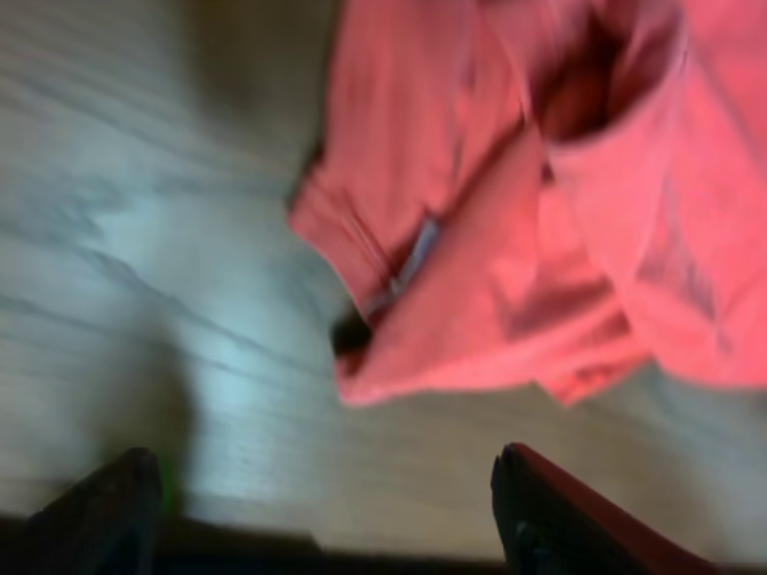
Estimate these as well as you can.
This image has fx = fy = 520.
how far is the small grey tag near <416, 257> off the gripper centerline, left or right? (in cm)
3.6 cm right
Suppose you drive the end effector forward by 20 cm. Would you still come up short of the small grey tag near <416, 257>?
Nope
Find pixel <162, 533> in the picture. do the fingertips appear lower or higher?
Higher
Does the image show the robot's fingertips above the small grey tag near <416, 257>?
Nope
